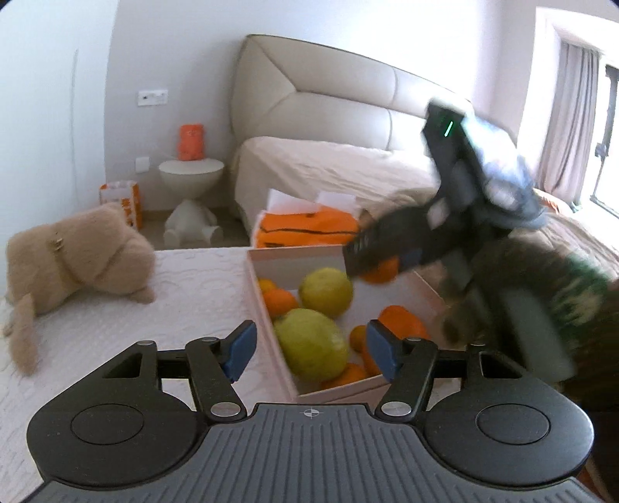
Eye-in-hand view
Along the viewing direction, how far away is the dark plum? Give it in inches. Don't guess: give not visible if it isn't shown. not visible
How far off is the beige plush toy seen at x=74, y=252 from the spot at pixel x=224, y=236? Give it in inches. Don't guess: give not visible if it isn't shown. 50.3
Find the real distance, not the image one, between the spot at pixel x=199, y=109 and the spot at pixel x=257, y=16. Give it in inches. 24.3
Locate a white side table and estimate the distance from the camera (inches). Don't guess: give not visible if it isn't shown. x=192, y=174, 48.3 in
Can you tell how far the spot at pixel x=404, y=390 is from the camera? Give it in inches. 2.7
